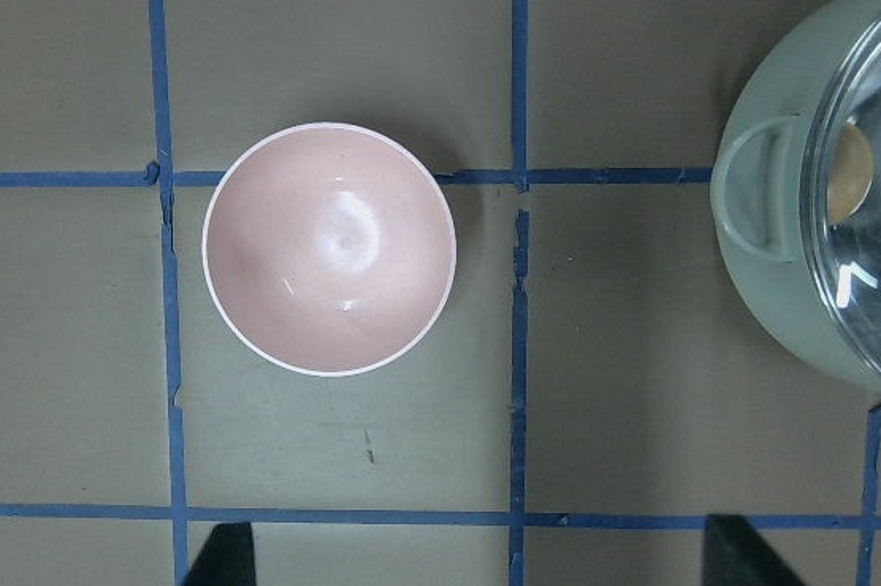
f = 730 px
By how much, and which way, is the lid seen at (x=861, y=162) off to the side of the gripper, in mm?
right 235

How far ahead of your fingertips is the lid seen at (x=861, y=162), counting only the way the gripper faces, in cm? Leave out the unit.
25.7

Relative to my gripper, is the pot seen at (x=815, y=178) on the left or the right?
right

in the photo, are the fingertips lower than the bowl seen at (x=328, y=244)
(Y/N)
Y

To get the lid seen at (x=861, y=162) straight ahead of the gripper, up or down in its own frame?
up

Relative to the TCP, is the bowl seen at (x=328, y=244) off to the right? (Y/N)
N

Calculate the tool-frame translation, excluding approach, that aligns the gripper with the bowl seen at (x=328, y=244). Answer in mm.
left 71, up 43

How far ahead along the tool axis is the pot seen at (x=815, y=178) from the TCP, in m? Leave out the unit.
0.201

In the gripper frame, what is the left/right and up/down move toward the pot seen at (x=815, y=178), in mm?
right 180, up 83

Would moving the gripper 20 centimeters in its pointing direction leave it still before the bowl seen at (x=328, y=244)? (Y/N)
Y

